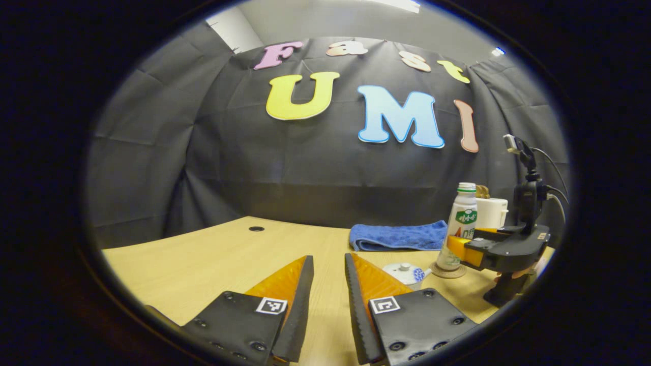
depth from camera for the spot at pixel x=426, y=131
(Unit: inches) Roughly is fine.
26 inches
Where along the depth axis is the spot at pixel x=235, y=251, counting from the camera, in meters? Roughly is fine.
0.36 meters
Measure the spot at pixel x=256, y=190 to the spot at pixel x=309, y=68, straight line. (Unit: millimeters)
858 millimeters
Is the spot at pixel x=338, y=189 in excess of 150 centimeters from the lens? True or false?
false
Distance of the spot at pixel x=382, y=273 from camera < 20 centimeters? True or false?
true
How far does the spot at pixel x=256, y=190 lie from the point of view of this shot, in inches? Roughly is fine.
30 inches
